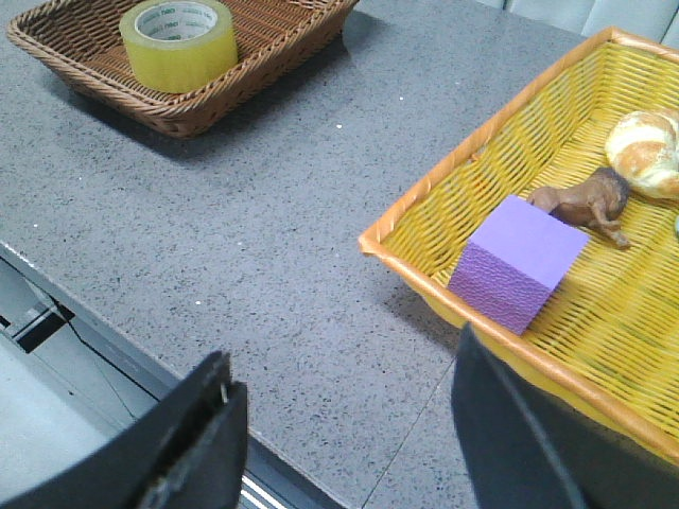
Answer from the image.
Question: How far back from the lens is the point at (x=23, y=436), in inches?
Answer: It's about 44.6 in away.

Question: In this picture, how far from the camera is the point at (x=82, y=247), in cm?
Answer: Around 41.9 cm.

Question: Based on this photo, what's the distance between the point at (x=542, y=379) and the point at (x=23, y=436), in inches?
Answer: Roughly 47.2 in in a straight line.

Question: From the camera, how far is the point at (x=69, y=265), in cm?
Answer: 40.6 cm.

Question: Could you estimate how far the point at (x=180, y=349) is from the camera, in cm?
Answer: The depth is 36.2 cm.

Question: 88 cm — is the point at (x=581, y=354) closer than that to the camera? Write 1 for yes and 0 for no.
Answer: 1

